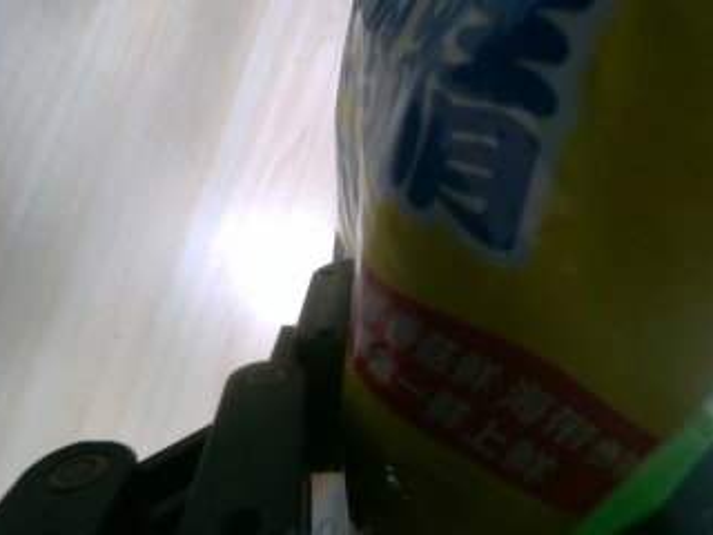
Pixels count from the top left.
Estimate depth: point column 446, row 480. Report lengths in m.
Depth: 0.061 meters.

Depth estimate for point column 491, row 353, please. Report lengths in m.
Roughly 0.055 meters from the viewpoint.

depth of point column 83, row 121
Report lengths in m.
Somewhere near 0.186 meters.

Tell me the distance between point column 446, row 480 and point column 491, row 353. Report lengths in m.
0.019 meters or so.

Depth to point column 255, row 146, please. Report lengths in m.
Close to 0.285 meters.

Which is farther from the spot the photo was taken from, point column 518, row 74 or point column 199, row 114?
Point column 199, row 114, I'd say.

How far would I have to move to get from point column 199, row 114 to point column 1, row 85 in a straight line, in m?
Close to 0.091 meters.

